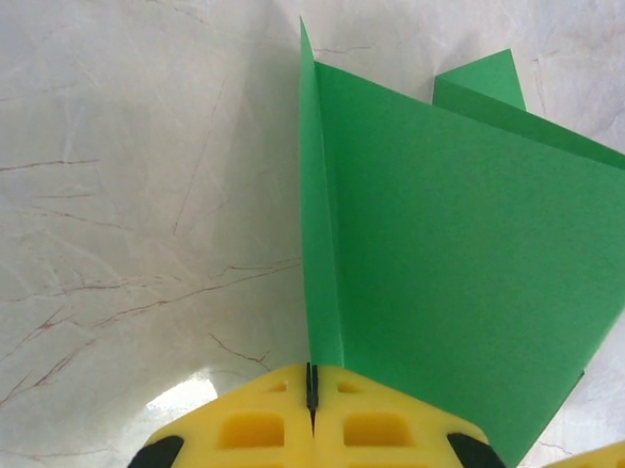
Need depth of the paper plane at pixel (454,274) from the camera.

0.100 metres

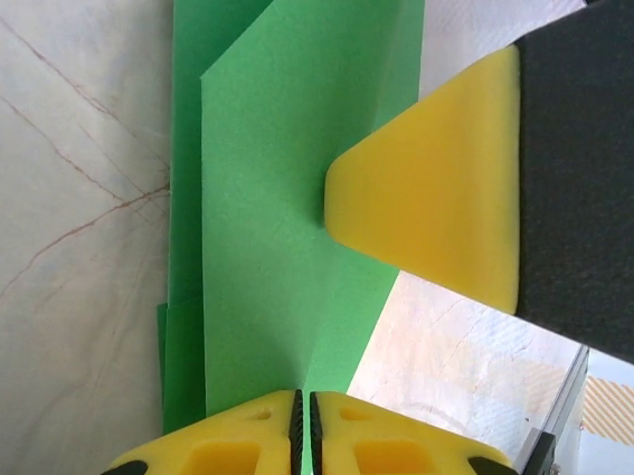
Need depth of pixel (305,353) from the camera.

0.108 metres

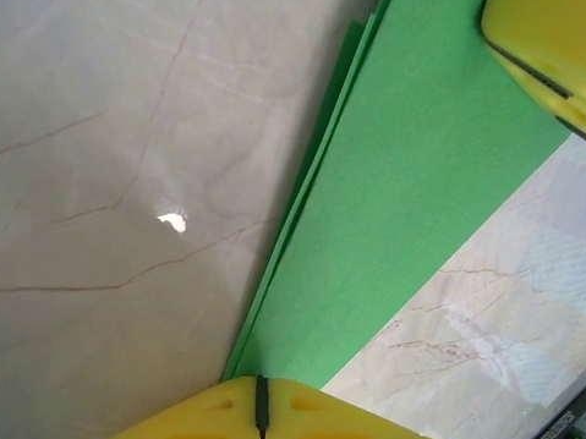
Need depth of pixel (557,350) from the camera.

0.263 metres

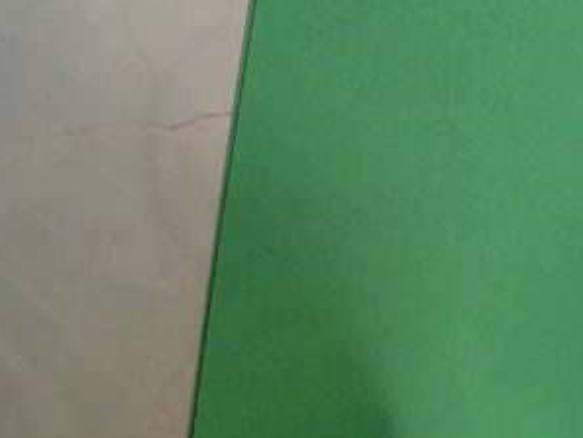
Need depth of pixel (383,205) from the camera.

0.075 metres

